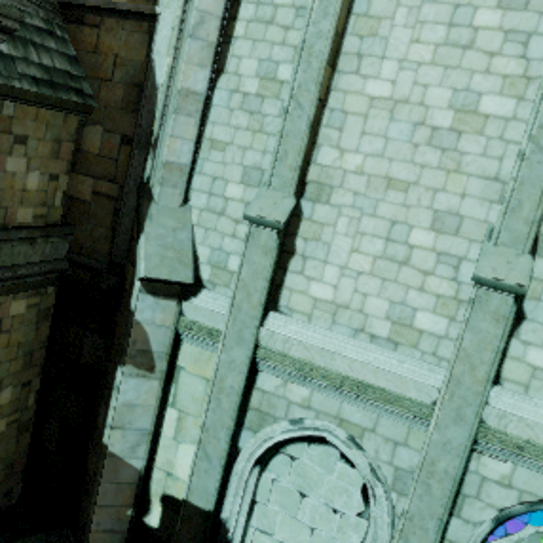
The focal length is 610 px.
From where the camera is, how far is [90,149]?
11.3 meters

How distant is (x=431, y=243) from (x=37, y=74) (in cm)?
677

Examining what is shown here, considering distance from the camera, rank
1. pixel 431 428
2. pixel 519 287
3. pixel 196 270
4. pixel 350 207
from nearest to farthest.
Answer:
pixel 519 287 < pixel 431 428 < pixel 350 207 < pixel 196 270

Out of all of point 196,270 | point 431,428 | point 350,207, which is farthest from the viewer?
point 196,270

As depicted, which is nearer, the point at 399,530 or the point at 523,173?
the point at 523,173

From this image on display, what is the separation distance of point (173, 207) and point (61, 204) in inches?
91.2

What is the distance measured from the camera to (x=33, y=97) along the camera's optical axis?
365 inches

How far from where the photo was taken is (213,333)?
33.7 ft

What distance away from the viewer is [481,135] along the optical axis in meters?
9.24

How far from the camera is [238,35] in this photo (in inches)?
403

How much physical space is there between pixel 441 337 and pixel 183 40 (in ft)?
20.3

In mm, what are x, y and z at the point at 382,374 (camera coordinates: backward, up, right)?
(-9501, -1535, 1589)

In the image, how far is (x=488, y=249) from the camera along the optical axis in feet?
29.3

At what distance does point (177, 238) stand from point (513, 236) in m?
5.07

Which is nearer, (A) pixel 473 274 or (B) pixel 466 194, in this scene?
(A) pixel 473 274

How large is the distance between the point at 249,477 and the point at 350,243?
4.48 metres

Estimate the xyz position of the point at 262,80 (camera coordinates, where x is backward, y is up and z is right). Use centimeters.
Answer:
(-1013, 320, -20)

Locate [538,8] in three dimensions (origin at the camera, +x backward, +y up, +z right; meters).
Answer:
(-8.98, 3.68, 3.63)

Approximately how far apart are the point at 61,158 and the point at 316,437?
6.61 m

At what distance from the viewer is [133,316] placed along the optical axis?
10046mm

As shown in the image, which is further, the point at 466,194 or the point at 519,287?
the point at 466,194

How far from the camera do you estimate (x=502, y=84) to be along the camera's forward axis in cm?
915

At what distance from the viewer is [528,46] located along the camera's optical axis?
9.02 m
